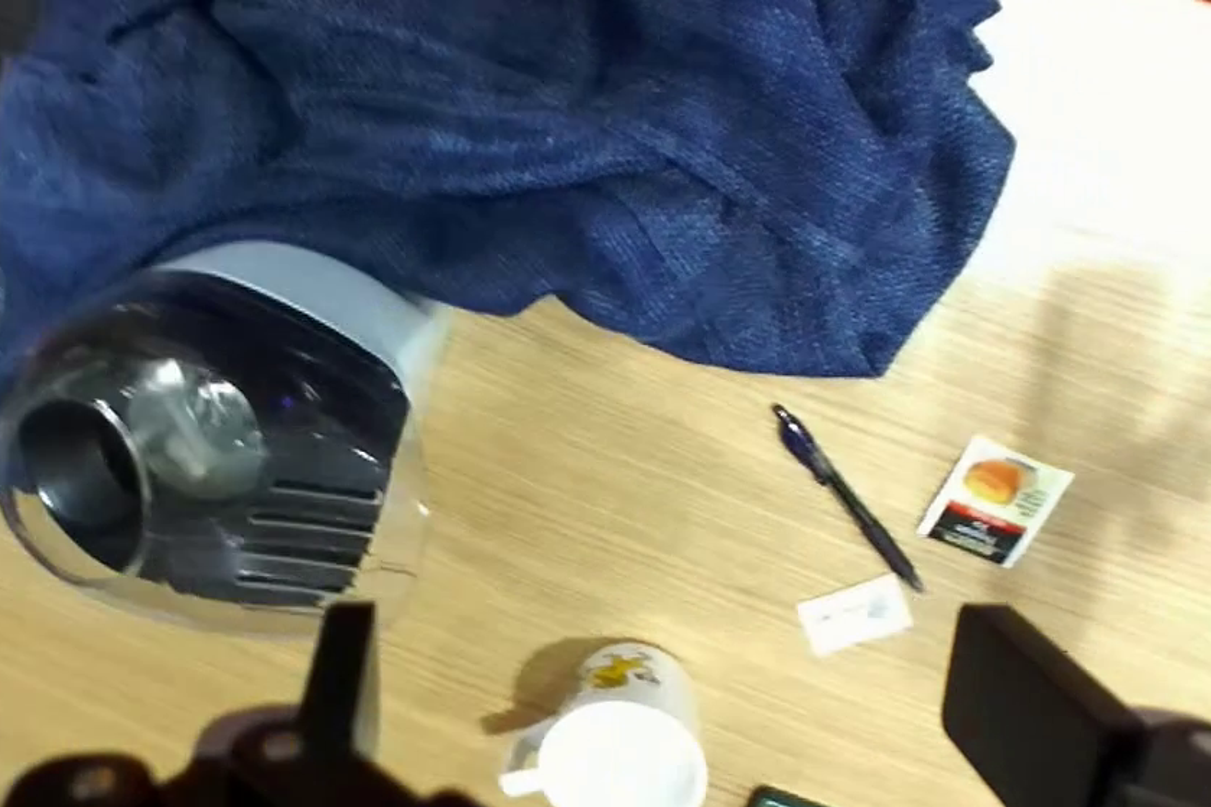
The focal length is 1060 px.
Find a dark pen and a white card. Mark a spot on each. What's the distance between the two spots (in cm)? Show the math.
Dark pen: at (794, 435), depth ≈ 59.5 cm
White card: at (859, 615), depth ≈ 63.4 cm
Gap in the image plane ≈ 11.7 cm
Depth gap = 63.4 - 59.5 = 3.9 cm
Total distance = √(gap in the image plane² + depth gap²) = √(11.7² + 3.9²) = 12.3 cm
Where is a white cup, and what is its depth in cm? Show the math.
Pixel: (621, 767)
Edge pixels: (560, 711), (706, 777)
Size in pixels = √((706 - 560)² + (777 - 711)²) = 160 px
Actual size ≈ 9.2 cm
Distance = focal length · actual size / size in pixels = 1060 · 9.2 / 160 = 61.0 cm
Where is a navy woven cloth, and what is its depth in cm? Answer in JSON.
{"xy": [712, 168], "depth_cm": 49.4}
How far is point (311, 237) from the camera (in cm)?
49.9
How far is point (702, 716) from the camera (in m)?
0.688
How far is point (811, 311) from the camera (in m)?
0.542
